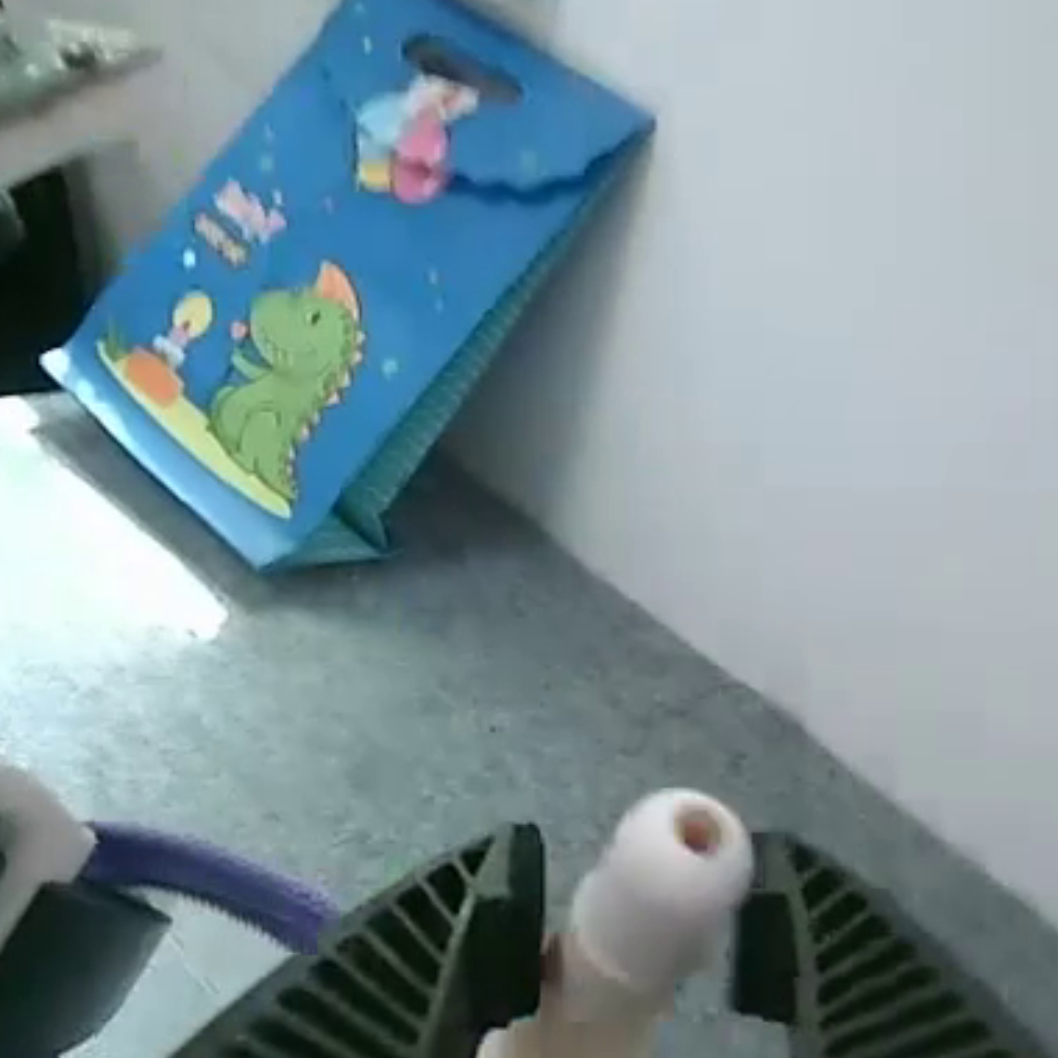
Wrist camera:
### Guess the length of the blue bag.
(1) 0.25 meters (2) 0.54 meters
(1) 0.25 meters

